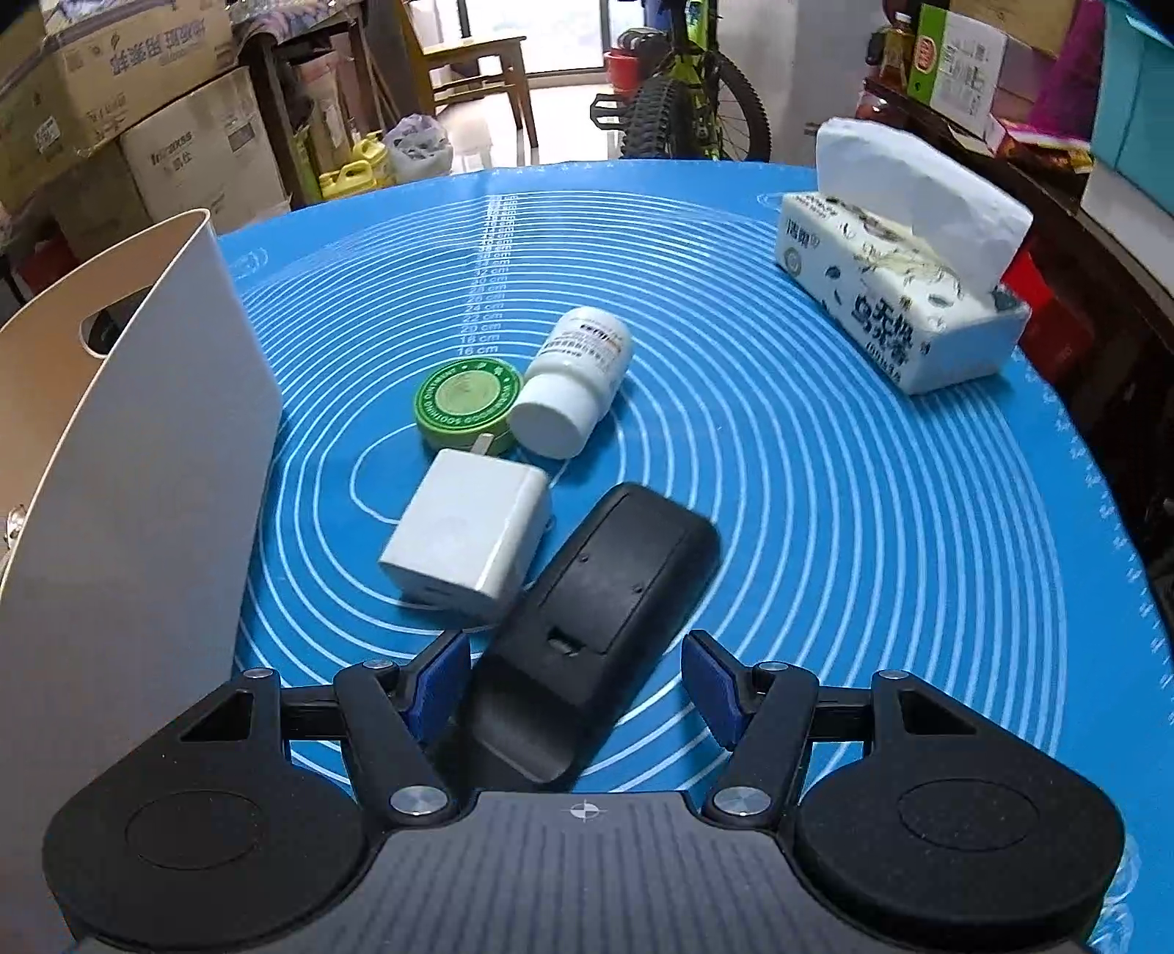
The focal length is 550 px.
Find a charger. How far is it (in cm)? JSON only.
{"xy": [470, 544], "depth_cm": 17.4}
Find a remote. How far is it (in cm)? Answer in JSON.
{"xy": [588, 624], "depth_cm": 16.3}
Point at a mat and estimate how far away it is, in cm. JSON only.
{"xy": [844, 514], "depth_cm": 20.2}
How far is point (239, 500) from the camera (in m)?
0.19
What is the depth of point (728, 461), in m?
0.22
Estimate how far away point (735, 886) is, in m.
0.04
